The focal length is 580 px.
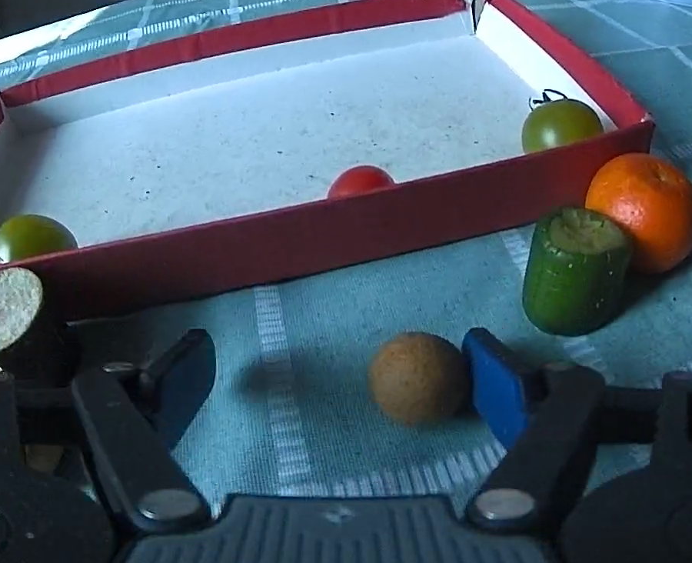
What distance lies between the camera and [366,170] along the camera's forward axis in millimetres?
199

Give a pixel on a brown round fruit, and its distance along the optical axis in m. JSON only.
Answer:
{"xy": [417, 378], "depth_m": 0.141}

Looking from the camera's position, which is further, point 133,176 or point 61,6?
point 61,6

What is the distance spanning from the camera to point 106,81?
0.307m

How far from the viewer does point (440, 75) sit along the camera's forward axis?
0.295 m

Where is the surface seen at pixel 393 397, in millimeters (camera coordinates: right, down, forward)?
(12, 29, 143)

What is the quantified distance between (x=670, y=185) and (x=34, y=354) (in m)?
0.207

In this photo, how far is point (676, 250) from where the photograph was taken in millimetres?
163

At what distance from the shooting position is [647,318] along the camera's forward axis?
0.166 metres

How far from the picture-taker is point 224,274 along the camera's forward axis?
7.42 inches

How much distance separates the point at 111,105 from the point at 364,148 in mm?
166

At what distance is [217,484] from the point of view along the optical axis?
0.144 metres

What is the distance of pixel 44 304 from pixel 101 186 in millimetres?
113

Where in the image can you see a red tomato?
(360,181)

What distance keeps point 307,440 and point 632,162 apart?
13.5 centimetres

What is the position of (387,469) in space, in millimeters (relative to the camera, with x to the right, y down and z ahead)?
(11, 49, 144)

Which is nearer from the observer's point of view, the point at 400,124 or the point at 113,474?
the point at 113,474

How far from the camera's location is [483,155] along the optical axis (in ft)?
0.789

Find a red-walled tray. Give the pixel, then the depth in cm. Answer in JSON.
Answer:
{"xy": [278, 245], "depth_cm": 18.4}

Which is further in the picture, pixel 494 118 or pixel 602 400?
pixel 494 118
